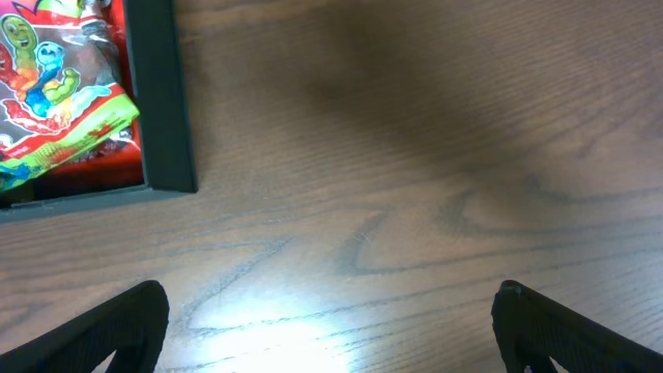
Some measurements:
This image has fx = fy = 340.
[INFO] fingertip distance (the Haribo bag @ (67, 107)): 19 cm.
